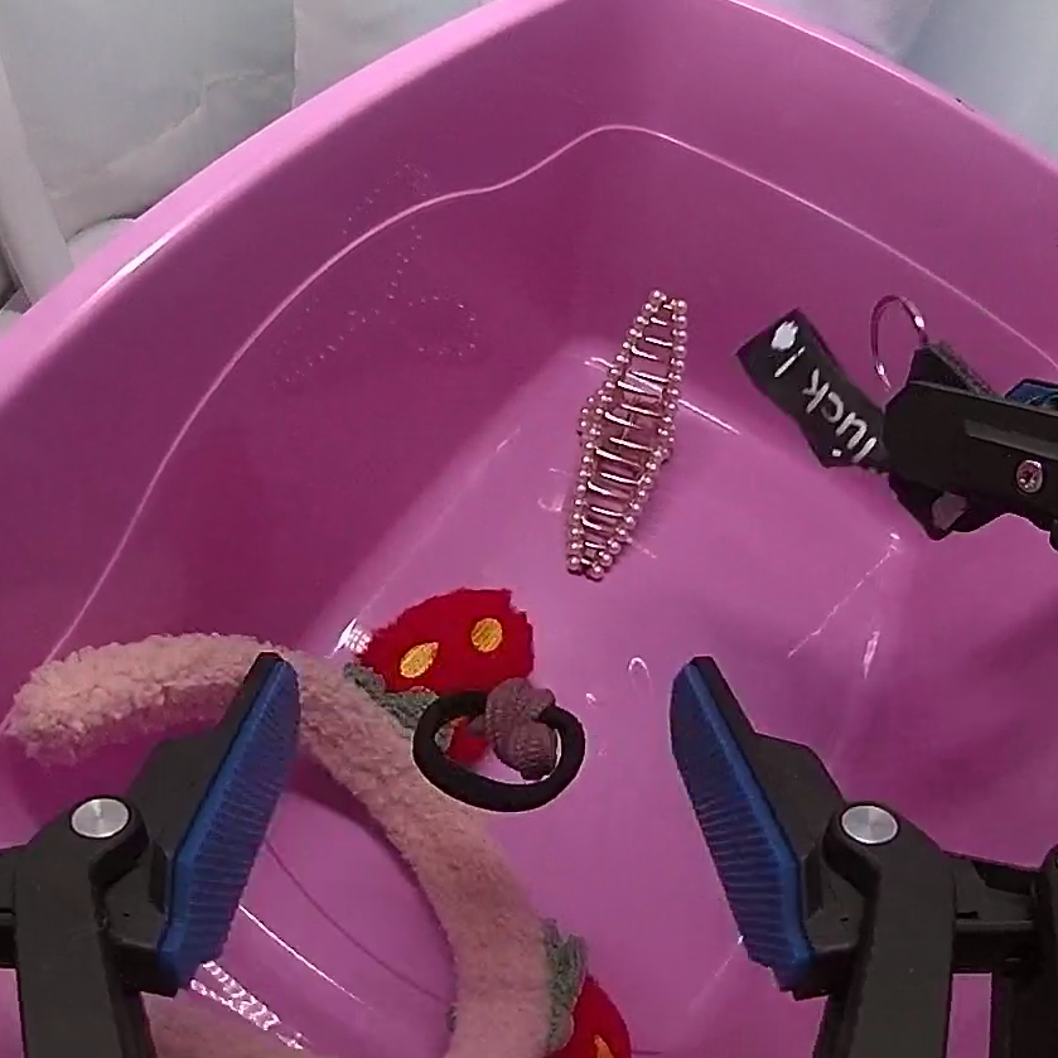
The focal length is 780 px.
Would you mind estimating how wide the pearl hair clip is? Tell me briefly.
Measured across, the pearl hair clip comes to 4 cm.
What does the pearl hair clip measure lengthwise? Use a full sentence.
A ruler laid along the pearl hair clip would read about 11 cm.
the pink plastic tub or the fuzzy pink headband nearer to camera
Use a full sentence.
Of the fuzzy pink headband and the pink plastic tub, the one nearer the lens is the pink plastic tub.
